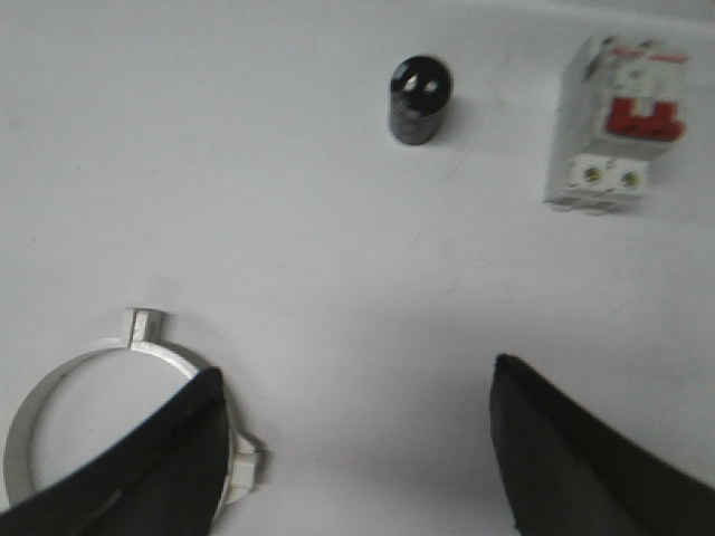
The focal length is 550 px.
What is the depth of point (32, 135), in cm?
31.6
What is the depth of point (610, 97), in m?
0.243
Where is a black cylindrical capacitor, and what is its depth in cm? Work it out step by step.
Position in the image: (420, 86)
Edges: (389, 99), (447, 101)
Apparent size = sqrt((447 - 389)^2 + (101 - 99)^2) = 58 px
True size ≈ 2.9 cm
Distance = focal length * true size / apparent size = 550 * 2.9 / 58 = 27.5 cm
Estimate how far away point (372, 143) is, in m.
0.310
